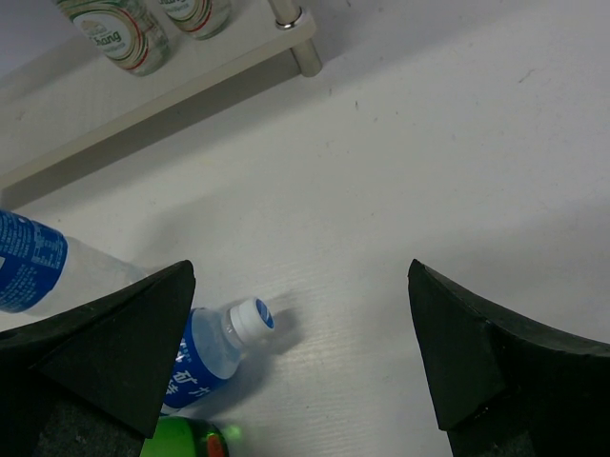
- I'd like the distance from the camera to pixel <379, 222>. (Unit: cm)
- 31.0 cm
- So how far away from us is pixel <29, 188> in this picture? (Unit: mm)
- 495 mm
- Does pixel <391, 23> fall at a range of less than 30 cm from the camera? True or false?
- false
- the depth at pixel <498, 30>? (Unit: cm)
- 34.8 cm
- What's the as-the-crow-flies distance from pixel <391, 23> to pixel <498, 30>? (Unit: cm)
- 10.9 cm
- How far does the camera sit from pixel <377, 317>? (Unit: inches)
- 11.1 in
